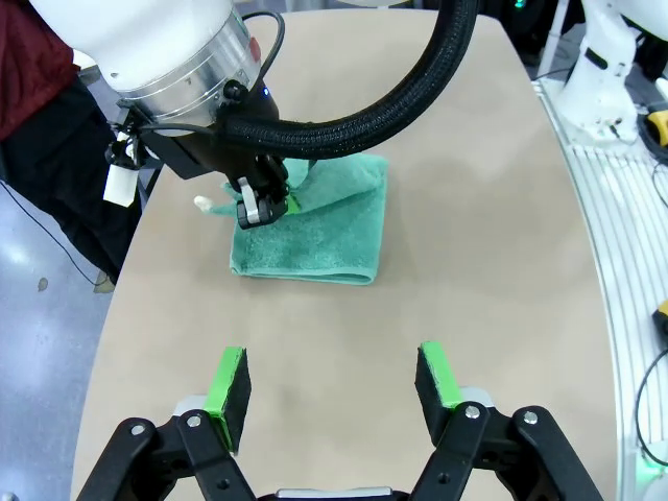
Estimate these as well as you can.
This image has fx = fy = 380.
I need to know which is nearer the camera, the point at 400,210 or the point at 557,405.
the point at 557,405
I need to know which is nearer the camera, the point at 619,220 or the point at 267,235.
the point at 267,235
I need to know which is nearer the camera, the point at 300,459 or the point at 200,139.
the point at 200,139
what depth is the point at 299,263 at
16.3 inches
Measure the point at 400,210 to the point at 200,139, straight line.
10.9 inches
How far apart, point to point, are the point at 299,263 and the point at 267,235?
2.2 inches
